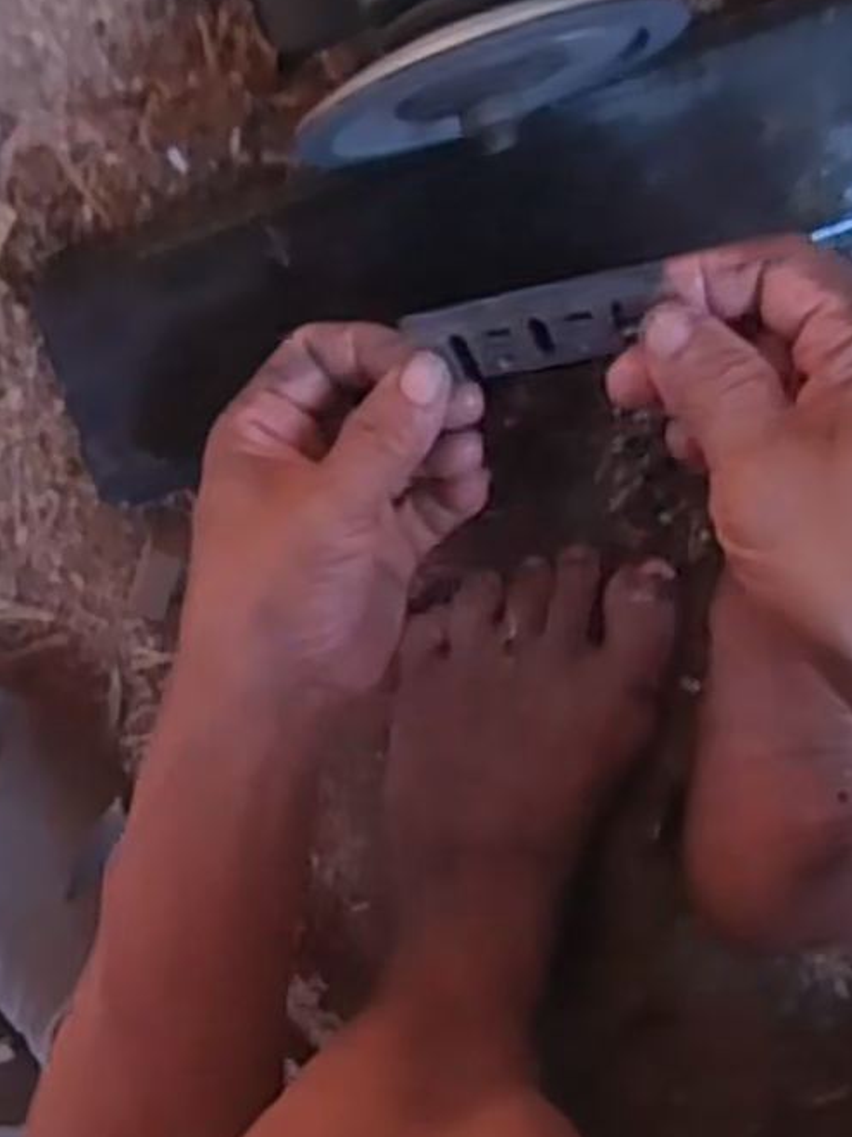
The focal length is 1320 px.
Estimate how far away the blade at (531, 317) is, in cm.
39.8
